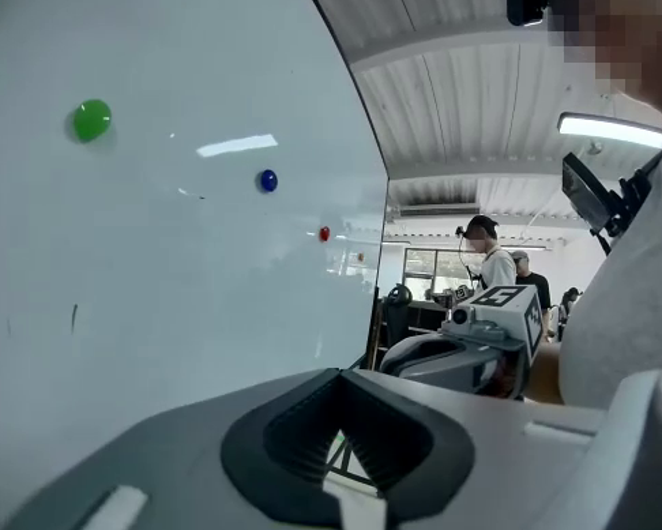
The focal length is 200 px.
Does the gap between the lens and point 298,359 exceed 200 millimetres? yes
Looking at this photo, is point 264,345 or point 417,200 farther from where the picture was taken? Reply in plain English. Point 417,200 lies farther out.
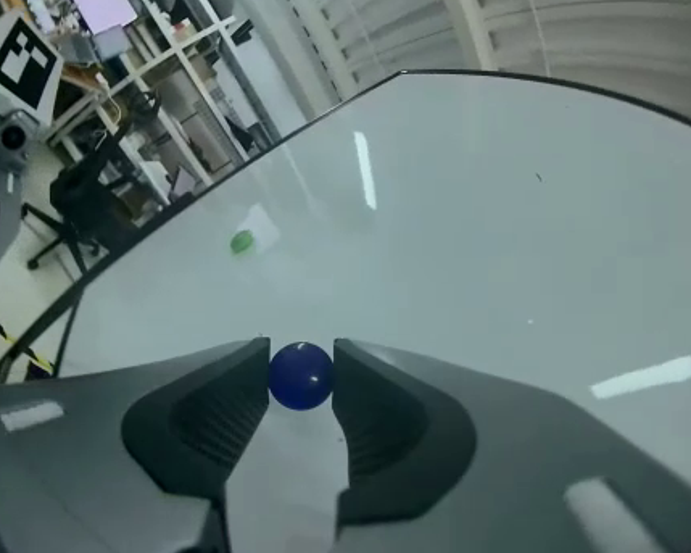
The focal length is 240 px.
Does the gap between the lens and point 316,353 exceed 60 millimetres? yes
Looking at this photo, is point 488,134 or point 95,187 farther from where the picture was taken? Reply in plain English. Point 95,187 lies farther out.
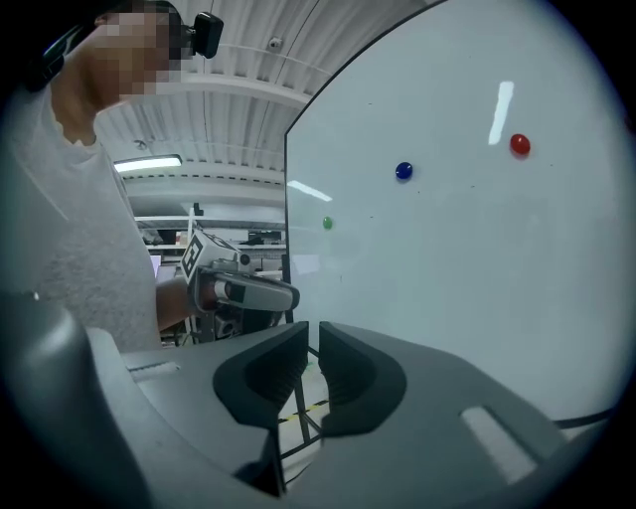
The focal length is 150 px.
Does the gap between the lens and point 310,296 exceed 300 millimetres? yes
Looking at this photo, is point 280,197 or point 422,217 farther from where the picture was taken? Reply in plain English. Point 280,197 lies farther out.
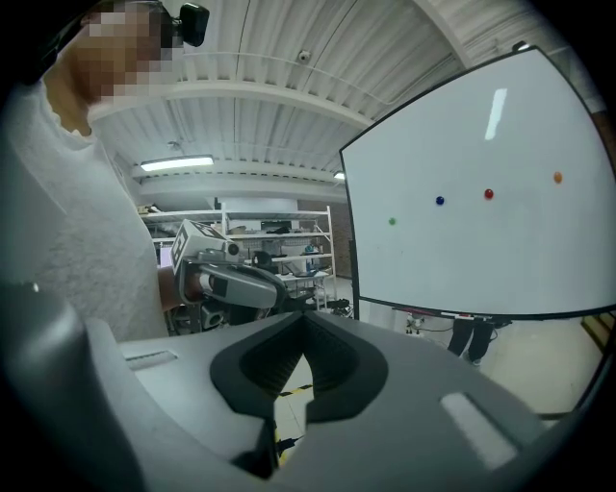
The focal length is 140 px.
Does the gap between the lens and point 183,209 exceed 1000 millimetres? yes
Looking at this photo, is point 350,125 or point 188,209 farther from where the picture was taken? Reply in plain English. Point 188,209 lies farther out.
